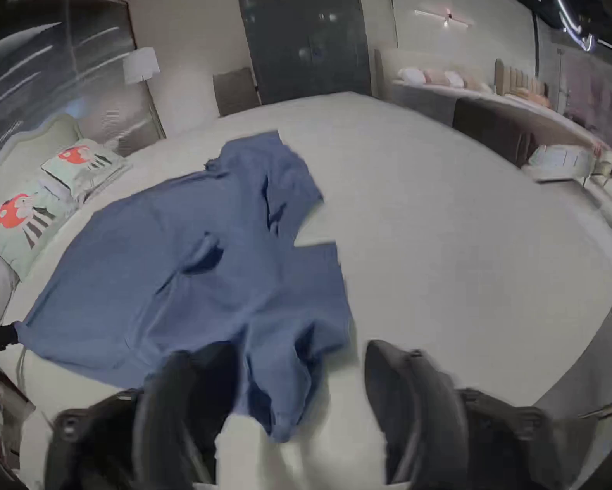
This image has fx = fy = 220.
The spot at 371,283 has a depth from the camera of 19.0cm.
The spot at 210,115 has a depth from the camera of 226.9cm.
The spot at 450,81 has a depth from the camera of 175.8cm.
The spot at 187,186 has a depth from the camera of 38.2cm.
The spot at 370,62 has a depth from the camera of 210.7cm.
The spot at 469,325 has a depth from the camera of 14.4cm.
